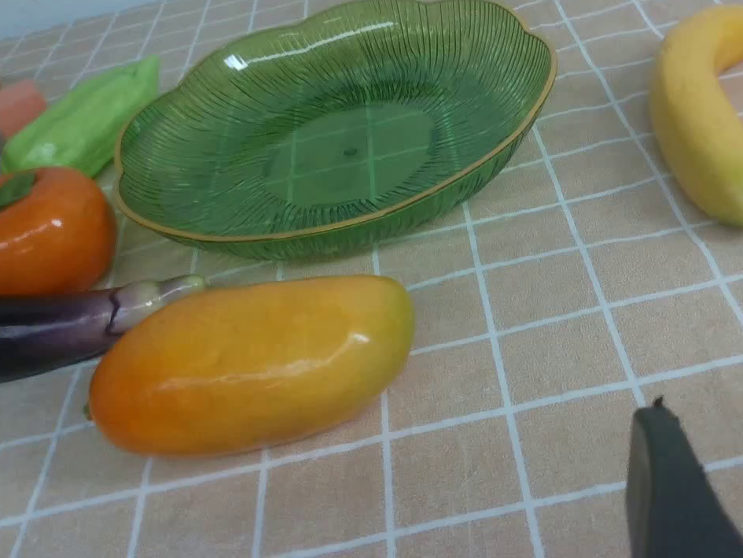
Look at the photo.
**For this image, determine the depth of the mango. Answer in centimeters. A rough figure will do. Spell it out.**
Twenty-five centimetres

**Would you mind estimating how wide the mango is? Answer in centimeters. A rough figure will do. Spell it out.**
Six centimetres

**Measure the mango for me, longest side. Answer in centimeters. A rough figure will do. Spell it out.**
Twelve centimetres

